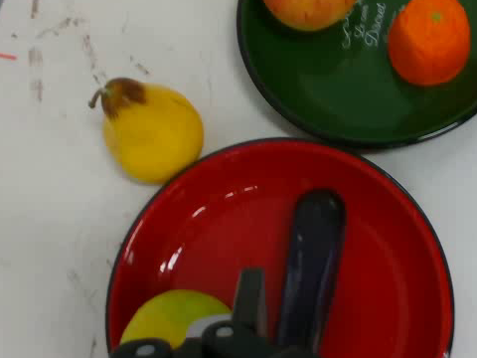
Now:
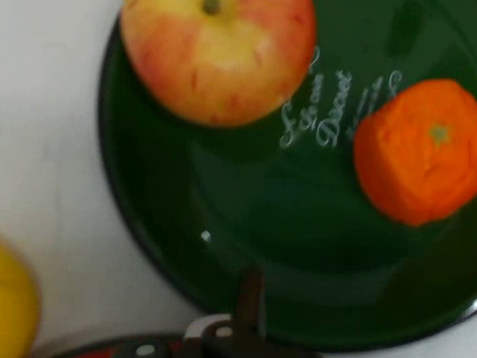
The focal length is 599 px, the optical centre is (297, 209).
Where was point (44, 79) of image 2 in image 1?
[199, 17]
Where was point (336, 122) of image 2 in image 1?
[376, 32]
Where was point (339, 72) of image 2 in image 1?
[378, 3]
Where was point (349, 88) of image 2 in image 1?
[384, 12]
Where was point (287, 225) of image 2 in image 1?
[347, 91]
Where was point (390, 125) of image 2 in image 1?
[407, 14]
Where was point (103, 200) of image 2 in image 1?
[236, 83]
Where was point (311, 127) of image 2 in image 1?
[361, 35]
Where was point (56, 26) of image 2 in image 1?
out of view
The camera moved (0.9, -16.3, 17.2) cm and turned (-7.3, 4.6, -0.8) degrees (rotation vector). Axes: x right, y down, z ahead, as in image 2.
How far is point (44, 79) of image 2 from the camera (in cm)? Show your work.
Match in image 1: (199, 17)
Lens distortion: small
Without the rotation = (199, 17) rotated by (7.3, -4.6, 0.8) degrees = (146, -77)
Disparity in y = -77 - 79 = -156 px
Pixels from centre = -77 - 209 = -286 px
Depth = (focal length · move down - pixels from centre · move ahead) / disparity = (599 · (-16.3) - (-286) · 17.2) / (-156) = (-9763.7 - (-4919.2)) / (-156) = -4844.5 / (-156) = 31.1 cm
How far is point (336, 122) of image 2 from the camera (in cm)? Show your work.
Match in image 1: (376, 32)
Lens distortion: small
Without the rotation = (376, 32) rotated by (7.3, -4.6, 0.8) degrees = (333, -52)
Disparity in y = -52 - 122 = -174 px
Pixels from centre = -52 - 209 = -261 px
Depth = (focal length · move down - pixels from centre · move ahead) / disparity = (599 · (-16.3) - (-261) · 17.2) / (-174) = (-9763.7 - (-4489.2)) / (-174) = -5274.5 / (-174) = 30.3 cm
